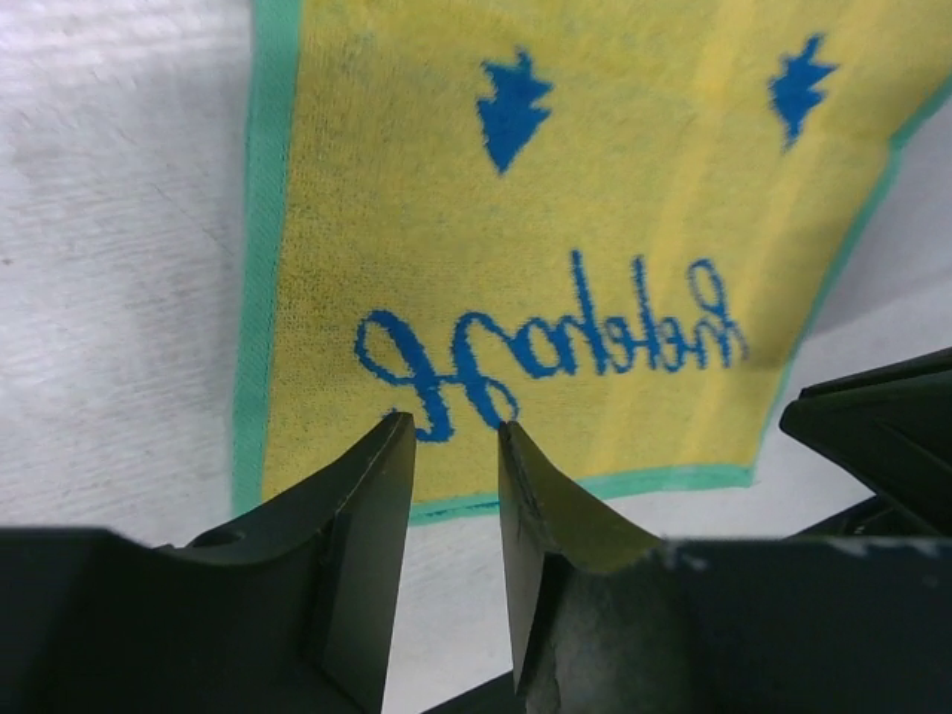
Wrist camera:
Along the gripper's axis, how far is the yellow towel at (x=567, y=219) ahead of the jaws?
~86 mm.
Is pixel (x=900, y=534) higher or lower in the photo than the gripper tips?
Lower.
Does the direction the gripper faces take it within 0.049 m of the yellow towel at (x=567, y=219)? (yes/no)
Yes.
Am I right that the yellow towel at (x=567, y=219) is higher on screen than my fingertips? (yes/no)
Yes.
